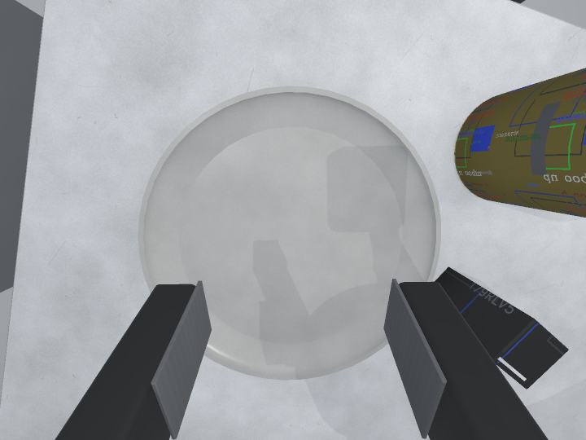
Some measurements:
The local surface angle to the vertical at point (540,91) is 1 degree.
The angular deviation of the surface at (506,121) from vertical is 0 degrees.
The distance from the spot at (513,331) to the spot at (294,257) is 0.119 metres.
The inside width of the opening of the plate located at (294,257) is 0.178 metres.
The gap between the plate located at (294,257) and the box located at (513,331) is 0.006 metres.
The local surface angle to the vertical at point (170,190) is 64 degrees.
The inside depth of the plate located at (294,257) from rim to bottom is 0.010 metres.
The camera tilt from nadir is 12 degrees.
